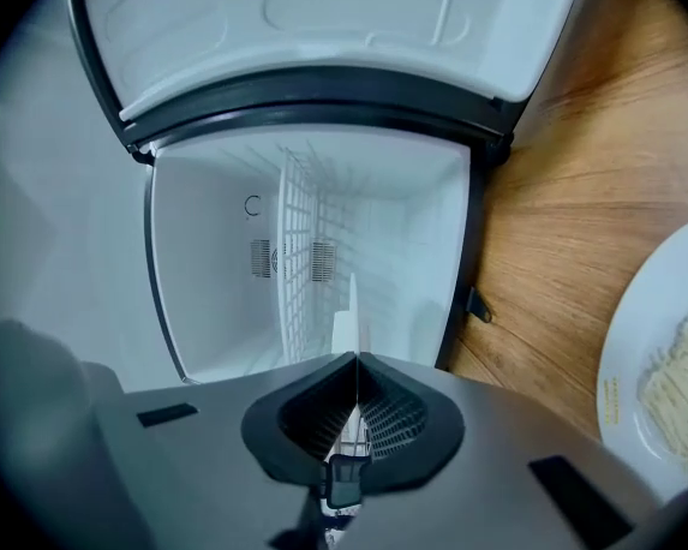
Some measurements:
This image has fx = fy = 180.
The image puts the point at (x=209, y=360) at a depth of 30 cm.
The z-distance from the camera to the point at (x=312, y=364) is 9 cm.
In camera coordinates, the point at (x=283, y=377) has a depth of 7 cm.
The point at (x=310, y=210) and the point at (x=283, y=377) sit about 33 cm from each other.
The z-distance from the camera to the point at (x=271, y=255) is 40 cm.
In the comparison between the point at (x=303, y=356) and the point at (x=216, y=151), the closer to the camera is the point at (x=216, y=151).
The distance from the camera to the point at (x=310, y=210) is 35 cm.
